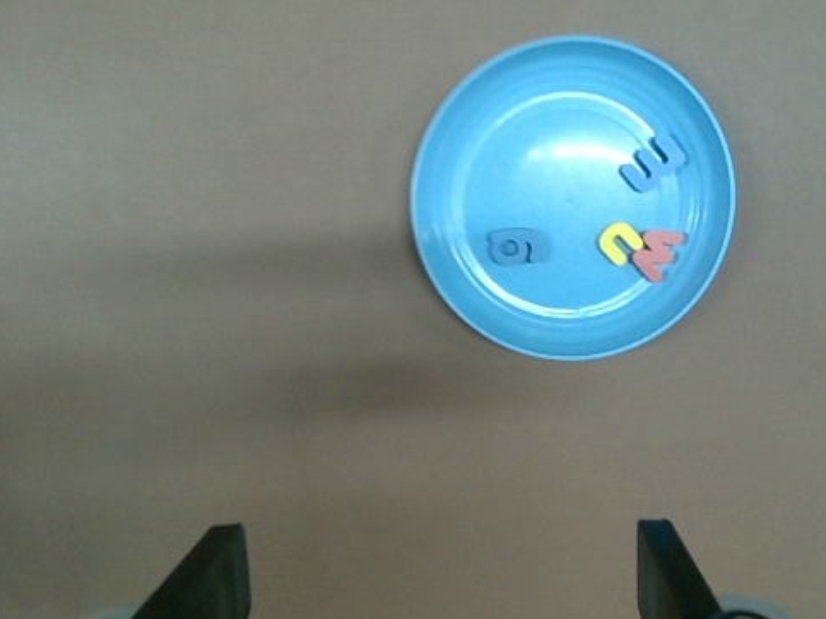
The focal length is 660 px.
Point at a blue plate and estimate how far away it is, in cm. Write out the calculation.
Pixel: (573, 176)
Edges: (458, 313), (688, 83)
Size in pixels = √((688 − 458)² + (313 − 83)²) = 325 px
Actual size ≈ 19.7 cm
Distance from the camera = focal length × actual size ÷ size in pixels = 660 × 19.7 ÷ 325 = 40.0 cm
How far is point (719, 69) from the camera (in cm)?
41.1
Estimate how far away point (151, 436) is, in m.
0.47
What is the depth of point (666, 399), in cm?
44.7
